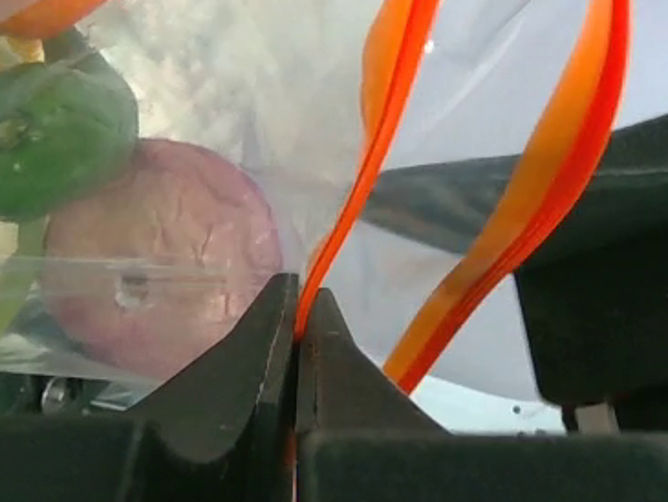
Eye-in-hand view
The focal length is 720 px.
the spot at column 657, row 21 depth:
24.6 in
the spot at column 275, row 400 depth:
3.4 in
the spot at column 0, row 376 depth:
16.1 in
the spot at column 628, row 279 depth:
7.2 in
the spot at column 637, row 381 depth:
7.0 in
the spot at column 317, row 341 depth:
4.1 in
